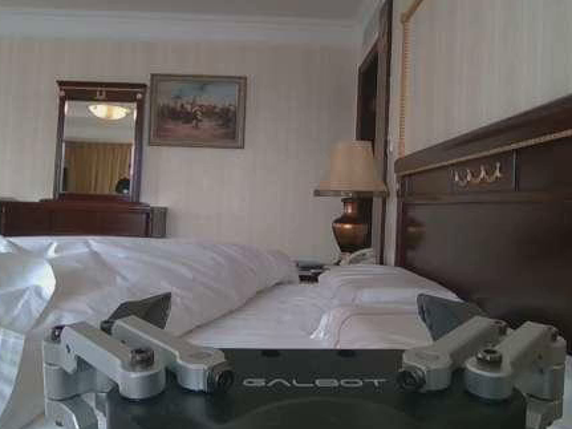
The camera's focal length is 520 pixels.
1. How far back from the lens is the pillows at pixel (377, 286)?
around 5.8 feet
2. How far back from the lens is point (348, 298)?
around 5.6 feet
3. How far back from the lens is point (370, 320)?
around 4.0 feet
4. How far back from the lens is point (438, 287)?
around 5.8 feet
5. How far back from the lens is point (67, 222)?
around 12.5 feet
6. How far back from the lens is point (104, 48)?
around 13.9 feet
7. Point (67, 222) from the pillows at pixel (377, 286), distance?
around 9.2 feet
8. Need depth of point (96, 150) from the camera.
around 13.9 feet
